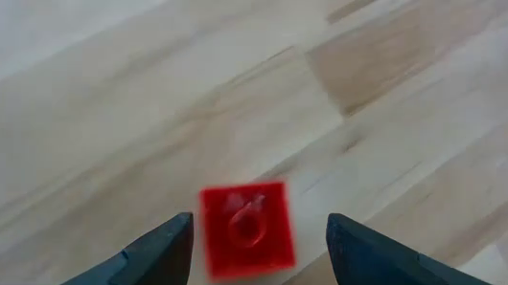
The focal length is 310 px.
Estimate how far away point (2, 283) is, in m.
0.115
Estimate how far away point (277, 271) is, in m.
0.132
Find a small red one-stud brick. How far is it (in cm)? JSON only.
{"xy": [247, 232], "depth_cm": 11.5}
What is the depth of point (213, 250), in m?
0.114
